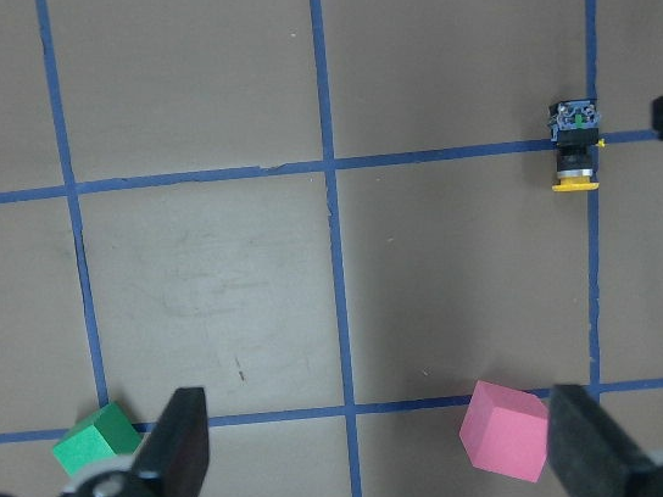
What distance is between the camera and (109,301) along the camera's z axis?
1.773 feet

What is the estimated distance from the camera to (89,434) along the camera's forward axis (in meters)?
0.511

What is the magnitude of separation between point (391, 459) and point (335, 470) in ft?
0.187

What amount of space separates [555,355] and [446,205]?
0.181 metres

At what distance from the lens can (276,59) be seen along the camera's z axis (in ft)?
1.651

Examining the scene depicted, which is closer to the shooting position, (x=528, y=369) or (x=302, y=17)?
(x=302, y=17)

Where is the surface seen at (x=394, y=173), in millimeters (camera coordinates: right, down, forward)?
(57, -68, 519)

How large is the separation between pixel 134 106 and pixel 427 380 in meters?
0.372

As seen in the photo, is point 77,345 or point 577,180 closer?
point 577,180

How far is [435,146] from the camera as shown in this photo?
514mm

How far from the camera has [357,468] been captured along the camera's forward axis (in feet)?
1.856

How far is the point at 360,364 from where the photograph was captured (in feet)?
1.801

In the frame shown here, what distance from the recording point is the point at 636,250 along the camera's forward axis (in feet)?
1.735

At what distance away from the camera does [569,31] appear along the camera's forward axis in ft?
1.630

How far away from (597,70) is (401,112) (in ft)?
0.579

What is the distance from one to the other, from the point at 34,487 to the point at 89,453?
0.371 feet

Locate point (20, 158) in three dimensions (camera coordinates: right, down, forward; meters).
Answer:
(-0.282, -0.081, 0.519)

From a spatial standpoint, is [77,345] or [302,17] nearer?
[302,17]

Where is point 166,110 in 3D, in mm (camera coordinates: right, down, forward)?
(-147, -123, 511)

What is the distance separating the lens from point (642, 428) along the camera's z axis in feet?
1.828

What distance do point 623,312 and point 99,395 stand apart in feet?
1.678
